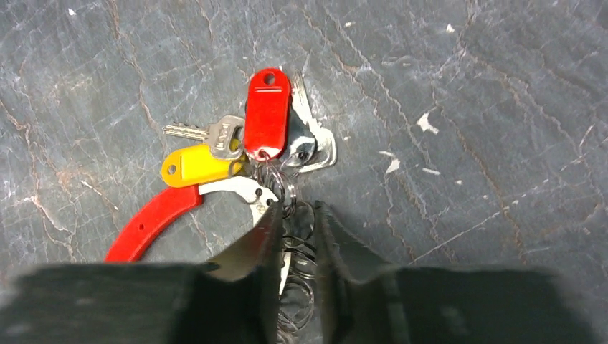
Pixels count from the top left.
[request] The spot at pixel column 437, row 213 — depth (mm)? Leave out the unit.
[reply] 144
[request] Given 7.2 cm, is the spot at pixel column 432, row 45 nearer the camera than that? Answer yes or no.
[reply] no
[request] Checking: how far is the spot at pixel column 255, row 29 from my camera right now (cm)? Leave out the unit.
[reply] 16.7
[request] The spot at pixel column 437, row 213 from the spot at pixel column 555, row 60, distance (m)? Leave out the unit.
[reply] 0.084
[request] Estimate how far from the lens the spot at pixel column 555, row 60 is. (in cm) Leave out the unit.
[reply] 13.5
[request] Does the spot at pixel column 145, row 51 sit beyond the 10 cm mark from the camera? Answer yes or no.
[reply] yes
